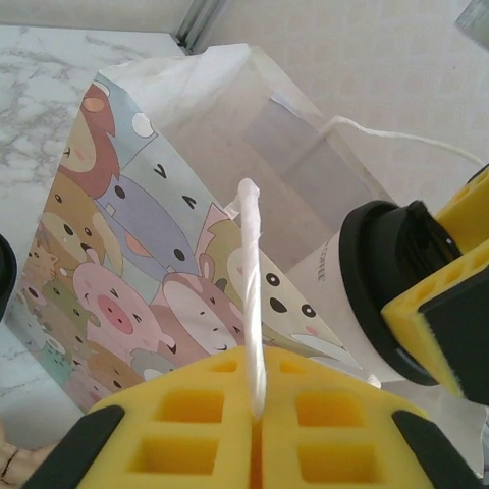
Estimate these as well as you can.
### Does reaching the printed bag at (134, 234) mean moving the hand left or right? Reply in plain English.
To line up with the printed bag at (134, 234), the gripper must shift left.

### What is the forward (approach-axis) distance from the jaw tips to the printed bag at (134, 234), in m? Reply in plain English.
Along the tool axis, the printed bag at (134, 234) sits beyond the tool tip by 0.085 metres.

